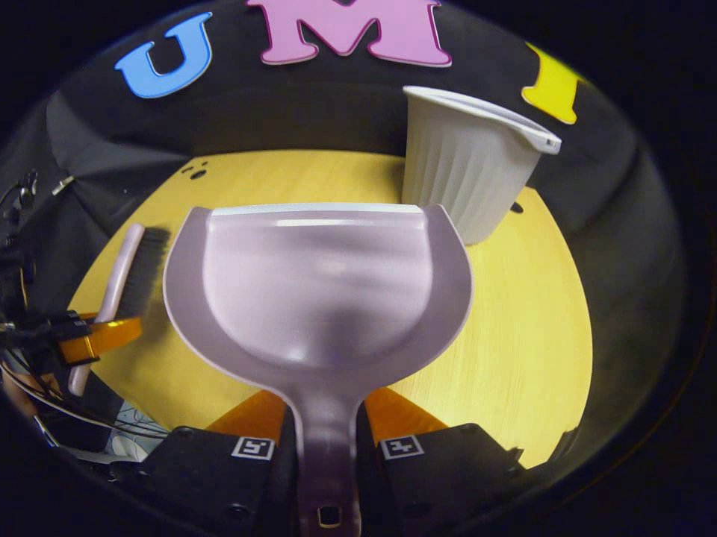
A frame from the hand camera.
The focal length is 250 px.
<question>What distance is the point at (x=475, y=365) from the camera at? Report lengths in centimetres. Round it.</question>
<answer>20 cm</answer>
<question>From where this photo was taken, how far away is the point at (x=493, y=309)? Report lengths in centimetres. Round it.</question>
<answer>23 cm</answer>
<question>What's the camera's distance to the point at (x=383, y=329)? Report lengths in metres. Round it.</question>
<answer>0.15 m</answer>
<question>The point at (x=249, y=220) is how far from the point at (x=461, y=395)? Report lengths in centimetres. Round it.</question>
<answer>26 cm</answer>
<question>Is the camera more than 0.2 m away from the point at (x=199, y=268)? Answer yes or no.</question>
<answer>no</answer>
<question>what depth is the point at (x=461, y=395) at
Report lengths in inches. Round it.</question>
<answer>7 in</answer>
